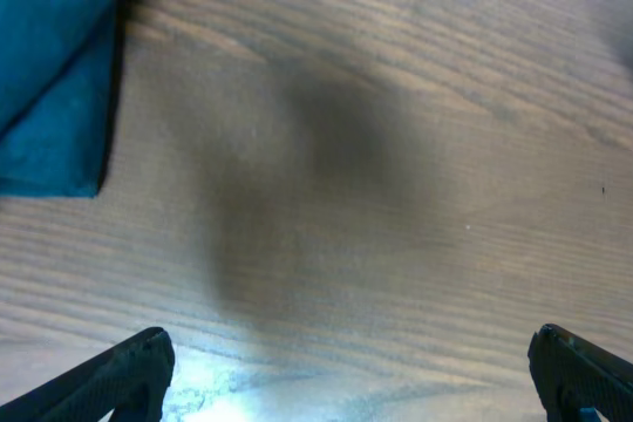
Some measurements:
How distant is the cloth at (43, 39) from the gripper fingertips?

0.184 meters

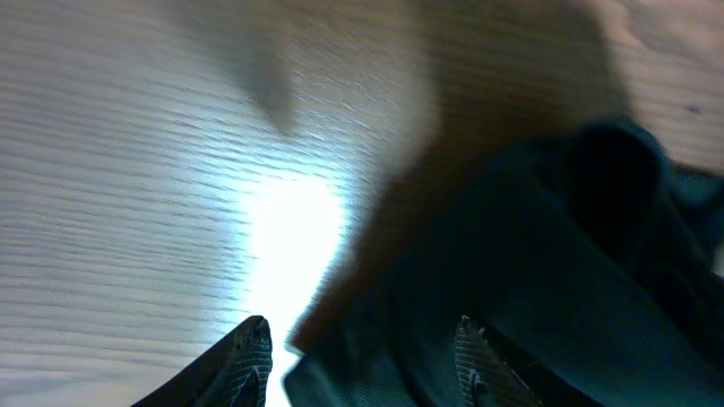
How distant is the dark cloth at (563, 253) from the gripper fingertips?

0.084 meters

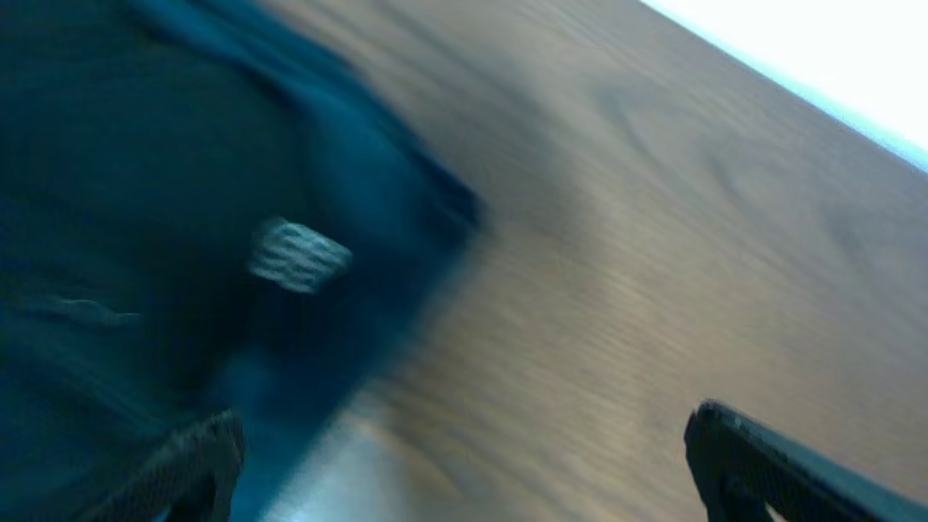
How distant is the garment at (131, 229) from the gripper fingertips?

0.201 meters

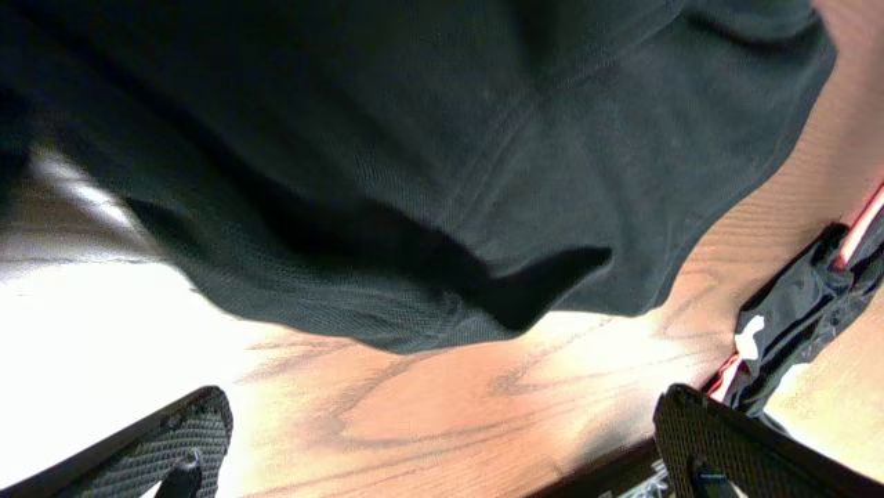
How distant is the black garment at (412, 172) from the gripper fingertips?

0.062 meters

